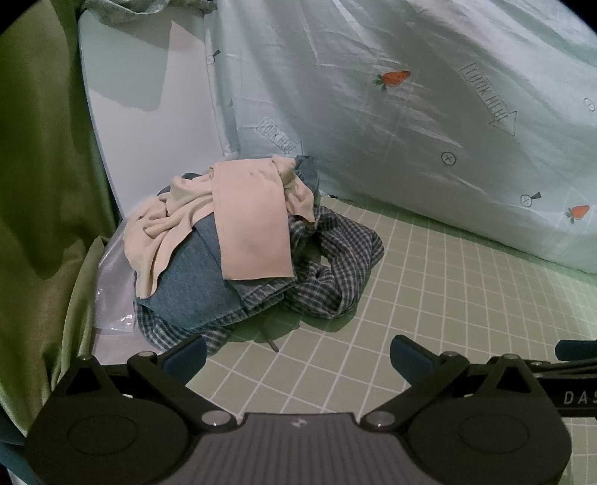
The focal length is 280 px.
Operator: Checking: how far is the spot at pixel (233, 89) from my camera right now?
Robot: about 534 mm
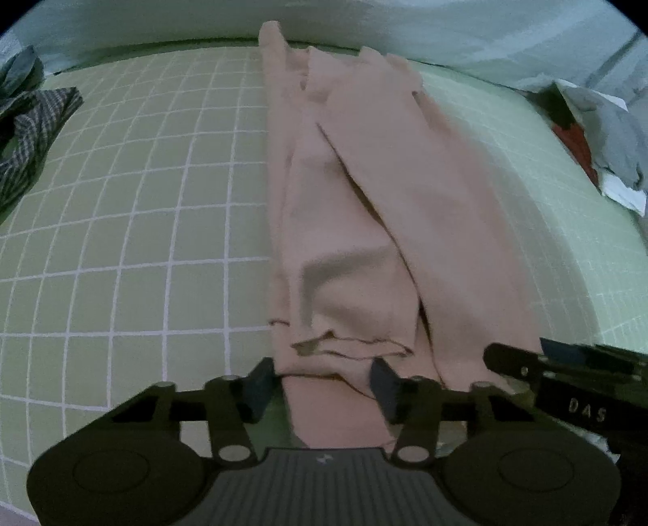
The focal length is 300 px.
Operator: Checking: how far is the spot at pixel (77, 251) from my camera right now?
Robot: about 157 mm
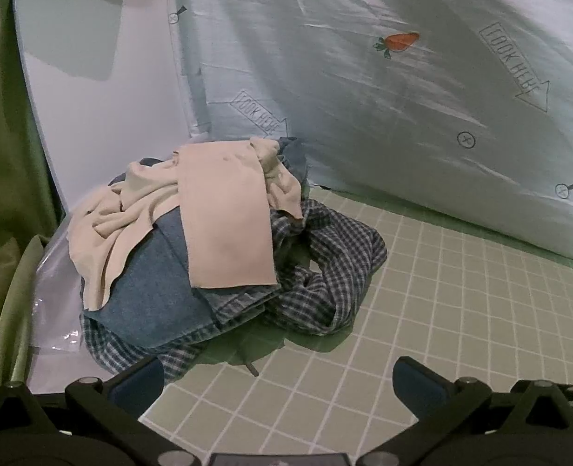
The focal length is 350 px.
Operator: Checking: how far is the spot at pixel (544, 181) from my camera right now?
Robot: about 424 mm
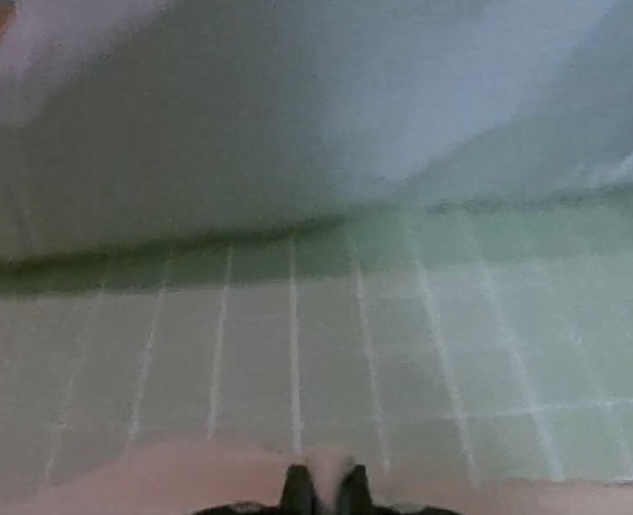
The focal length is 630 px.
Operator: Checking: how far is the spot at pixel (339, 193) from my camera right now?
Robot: about 367 mm
